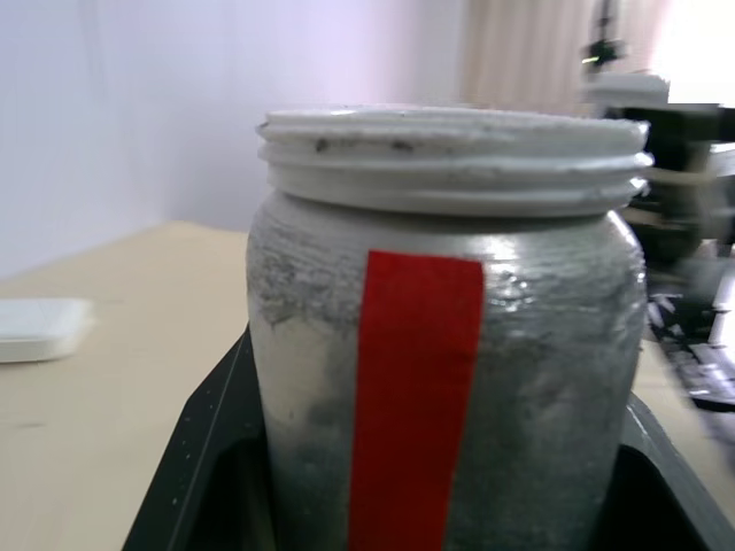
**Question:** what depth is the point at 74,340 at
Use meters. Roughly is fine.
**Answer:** The point at 74,340 sits about 0.48 meters away.

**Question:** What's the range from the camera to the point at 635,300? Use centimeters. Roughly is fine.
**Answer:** Roughly 6 centimeters from the viewpoint.

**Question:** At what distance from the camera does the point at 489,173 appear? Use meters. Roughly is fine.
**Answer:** It's 0.06 meters away.

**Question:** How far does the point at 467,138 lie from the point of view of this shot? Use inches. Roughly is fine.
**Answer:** Looks like 2 inches.

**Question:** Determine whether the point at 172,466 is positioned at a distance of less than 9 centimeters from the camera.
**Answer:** Yes

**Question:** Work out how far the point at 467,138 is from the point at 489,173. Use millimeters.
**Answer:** 5 millimeters or so.

